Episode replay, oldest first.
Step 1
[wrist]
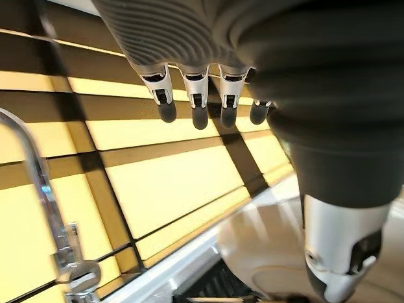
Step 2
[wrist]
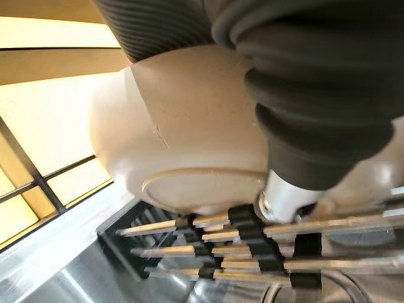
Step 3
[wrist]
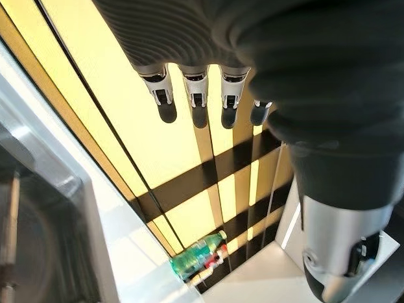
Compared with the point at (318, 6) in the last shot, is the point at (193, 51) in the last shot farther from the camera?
yep
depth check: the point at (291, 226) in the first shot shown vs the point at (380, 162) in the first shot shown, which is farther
the point at (291, 226) in the first shot shown
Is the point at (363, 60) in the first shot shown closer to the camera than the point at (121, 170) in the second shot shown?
yep
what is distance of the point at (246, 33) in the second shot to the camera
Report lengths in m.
about 0.055m
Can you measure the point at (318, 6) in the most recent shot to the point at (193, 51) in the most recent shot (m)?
about 0.043m
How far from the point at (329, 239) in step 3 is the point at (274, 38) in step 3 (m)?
about 0.063m
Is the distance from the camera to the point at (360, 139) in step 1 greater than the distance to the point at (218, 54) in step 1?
nope
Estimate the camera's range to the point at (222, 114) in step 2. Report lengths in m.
about 0.096m
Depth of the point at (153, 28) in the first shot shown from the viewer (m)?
about 0.080m
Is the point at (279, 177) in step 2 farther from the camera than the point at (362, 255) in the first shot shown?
yep
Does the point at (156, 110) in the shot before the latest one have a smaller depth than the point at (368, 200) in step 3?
nope
